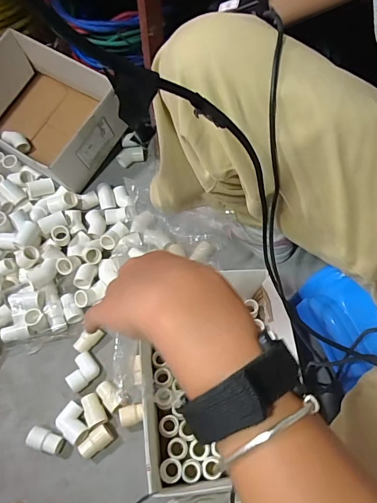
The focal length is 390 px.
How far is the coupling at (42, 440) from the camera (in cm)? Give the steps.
Opposite edges: (27, 434), (62, 447)
Physical size ≈ 5.9 cm
Size in pixels = √((62 − 27)² + (447 − 434)²) = 37 px
Distance from the camera = focal length × physical size / size in pixels = 390 × 5.9 / 37 = 62.2 cm
